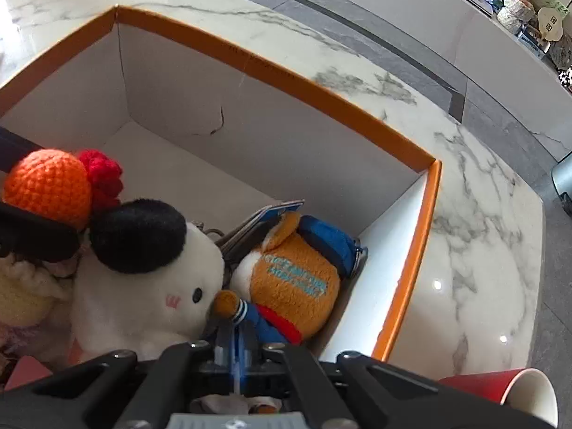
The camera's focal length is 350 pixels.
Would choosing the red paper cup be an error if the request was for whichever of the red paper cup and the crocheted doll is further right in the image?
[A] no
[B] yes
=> A
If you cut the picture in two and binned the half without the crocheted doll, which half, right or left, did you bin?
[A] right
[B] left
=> A
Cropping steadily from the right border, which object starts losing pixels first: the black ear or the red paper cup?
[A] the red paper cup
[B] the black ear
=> A
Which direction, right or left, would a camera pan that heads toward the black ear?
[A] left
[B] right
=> A
